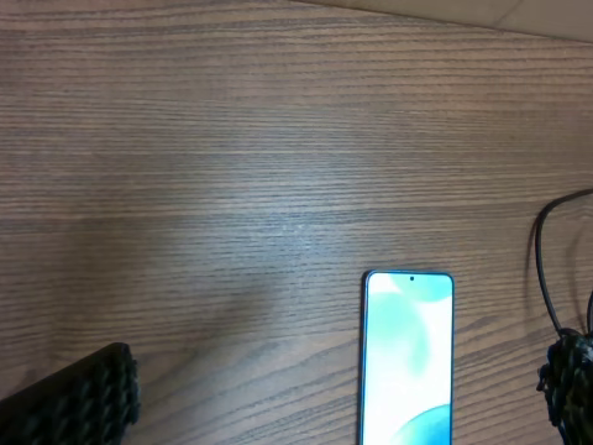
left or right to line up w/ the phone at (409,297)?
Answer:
right
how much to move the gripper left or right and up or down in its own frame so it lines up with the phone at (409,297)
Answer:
right 6cm, down 11cm
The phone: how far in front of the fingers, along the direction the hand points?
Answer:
about 18cm
